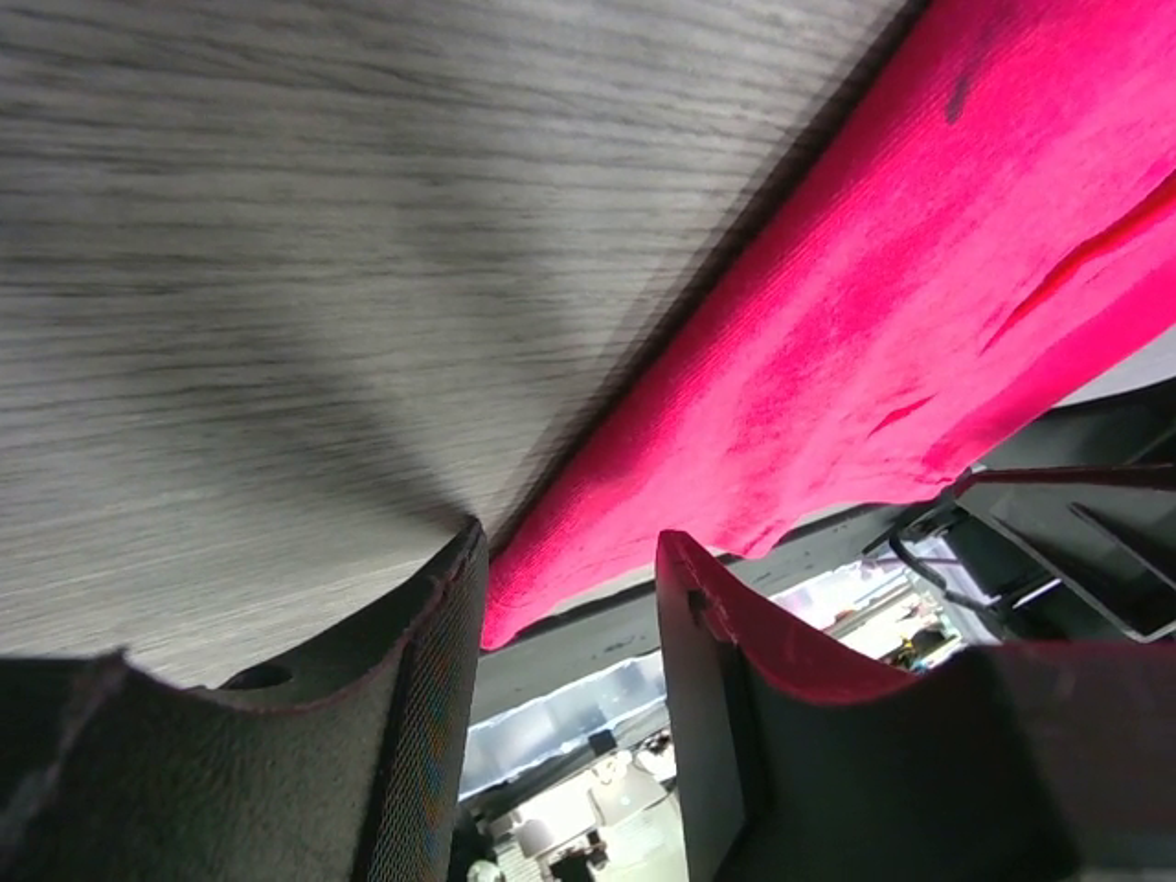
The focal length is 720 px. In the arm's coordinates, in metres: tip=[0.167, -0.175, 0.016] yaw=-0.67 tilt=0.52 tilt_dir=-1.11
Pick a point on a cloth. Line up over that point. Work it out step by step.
Cloth: pixel (969, 258)
Where the gripper would land: (573, 533)
Gap right in the picture ≈ 0.079 m
Gap up in the picture ≈ 0.044 m
Picture right, in the arm's axes = (cos(yaw), sin(yaw)) = (cos(-0.67), sin(-0.67)) = (0.784, -0.621)
Picture up, in the arm's axes = (-sin(yaw), cos(yaw)) = (0.621, 0.784)
Move = gap right × picture right + gap up × picture up = 0.079 × (0.784, -0.621) + 0.044 × (0.621, 0.784) = (0.089, -0.015) m
Target = tip + move = (0.167, -0.175) + (0.089, -0.015) = (0.256, -0.190) m
Length of the move = √(0.089² + (-0.015)²) = 0.090 m
Lined up to begin with (within 0.02 m)? 0.090 ≥ 0.02, so no
